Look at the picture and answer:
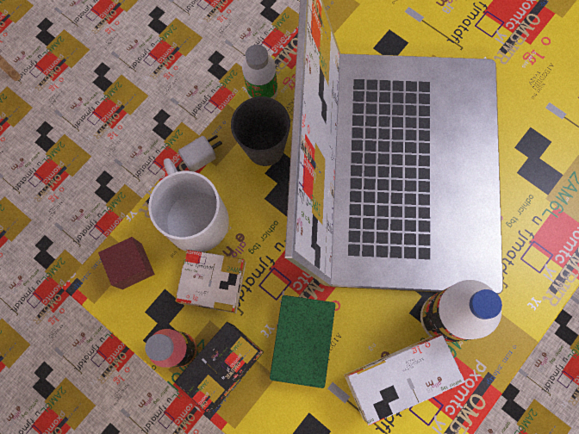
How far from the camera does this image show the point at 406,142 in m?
0.832

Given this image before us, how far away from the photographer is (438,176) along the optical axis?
2.687ft

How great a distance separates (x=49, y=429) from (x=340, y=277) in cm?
124.1

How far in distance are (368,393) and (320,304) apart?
130 millimetres

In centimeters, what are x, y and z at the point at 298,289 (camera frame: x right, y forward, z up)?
(1.3, 79.9, -9.9)

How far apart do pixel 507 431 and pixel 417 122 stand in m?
1.131

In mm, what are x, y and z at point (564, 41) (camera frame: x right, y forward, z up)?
(413, 876, 263)

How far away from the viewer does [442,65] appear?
86.0 centimetres

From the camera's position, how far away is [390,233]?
0.801 meters

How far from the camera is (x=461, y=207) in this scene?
0.807m

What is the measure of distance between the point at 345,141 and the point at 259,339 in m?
0.302

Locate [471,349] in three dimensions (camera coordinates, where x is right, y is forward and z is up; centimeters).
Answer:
(24.1, 77.3, -17.5)

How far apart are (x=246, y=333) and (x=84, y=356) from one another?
107.6 centimetres

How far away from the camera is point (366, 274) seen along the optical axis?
2.590ft

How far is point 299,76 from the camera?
2.089ft

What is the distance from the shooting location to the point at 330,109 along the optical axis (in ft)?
2.587

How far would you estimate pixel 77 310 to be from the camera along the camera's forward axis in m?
1.721

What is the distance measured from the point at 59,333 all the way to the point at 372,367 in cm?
127.9
